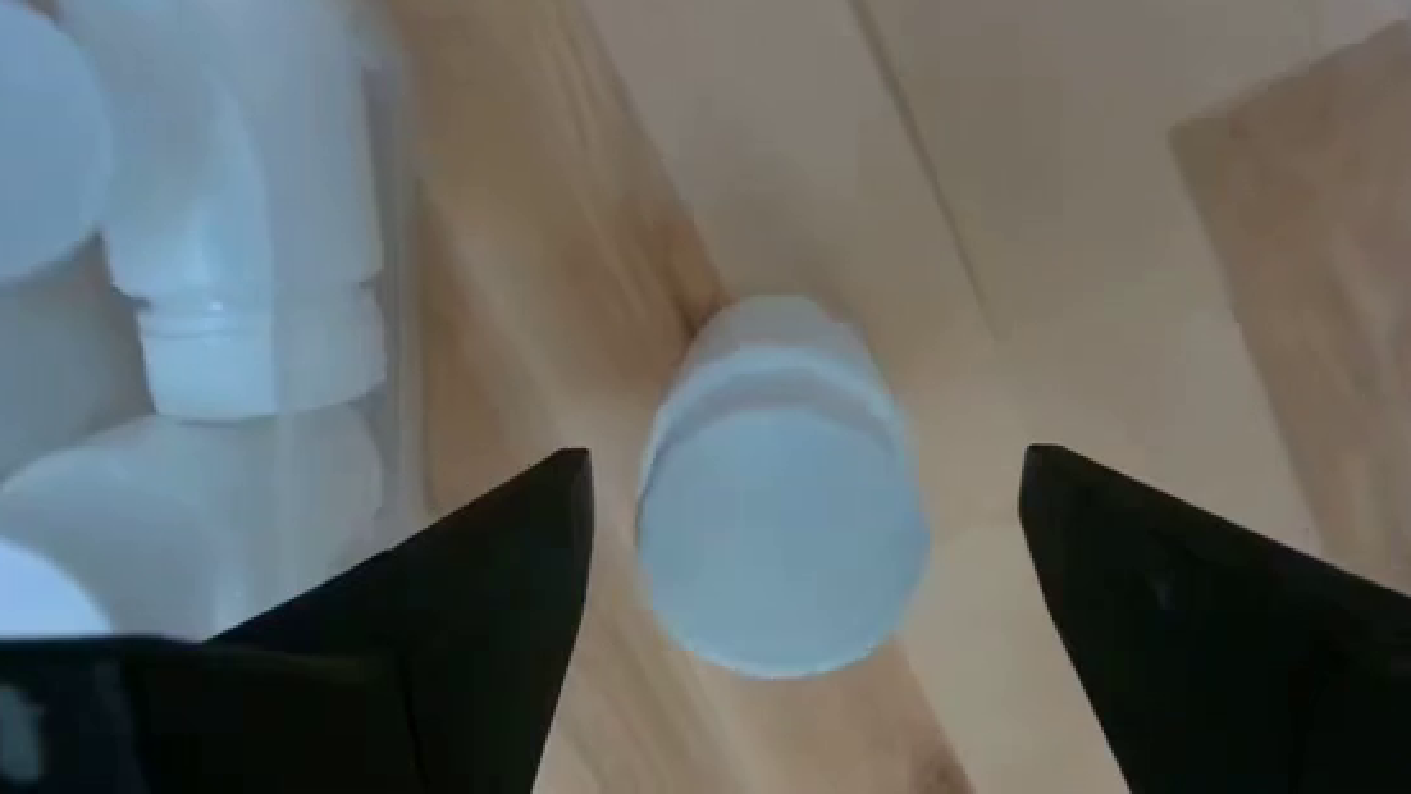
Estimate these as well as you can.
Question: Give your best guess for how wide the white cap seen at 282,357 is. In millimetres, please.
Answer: approx. 17 millimetres

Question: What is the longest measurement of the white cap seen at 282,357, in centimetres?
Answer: approx. 3.7 centimetres

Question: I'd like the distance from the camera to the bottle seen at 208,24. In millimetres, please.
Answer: approx. 118 millimetres

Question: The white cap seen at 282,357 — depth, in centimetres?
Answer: approx. 12.8 centimetres

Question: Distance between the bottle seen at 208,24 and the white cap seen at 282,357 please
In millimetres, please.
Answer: approx. 49 millimetres

